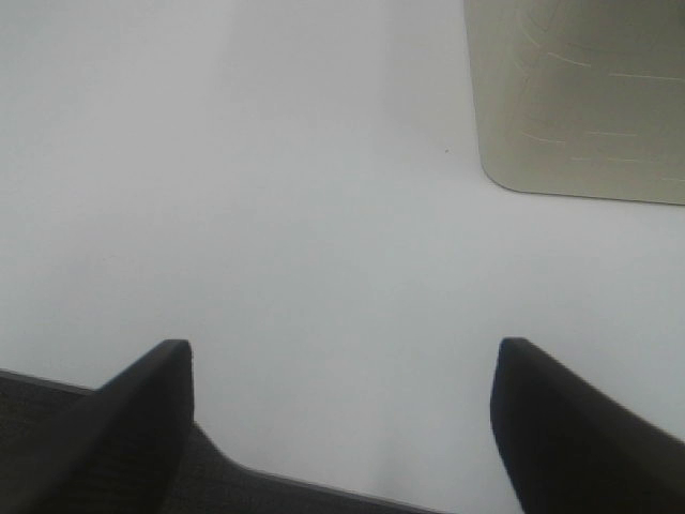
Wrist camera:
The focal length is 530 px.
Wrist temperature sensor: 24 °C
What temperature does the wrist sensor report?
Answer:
The wrist sensor reports 24 °C.
Find the depth of the spot at (578, 96). Give it in inches. Answer in a sentence.
Answer:
It's roughly 12.9 inches from the lens.
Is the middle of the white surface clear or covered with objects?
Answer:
Clear
How far does the camera sit from point (228, 131) in inches? Answer in a sentence.
Answer:
The depth is 17.6 inches.
Is it point (140, 253) or point (319, 93) that's closer to the camera? Answer in a sentence.
Answer:
Point (140, 253) sits closer.
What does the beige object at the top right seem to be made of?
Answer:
It seems to be made of plastic.
What's the length of the vector from the spot at (578, 96) to point (228, 131) in inches? Tell me briefly.
Answer:
10.5 inches or so.
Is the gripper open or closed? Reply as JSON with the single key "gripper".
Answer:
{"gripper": "open"}
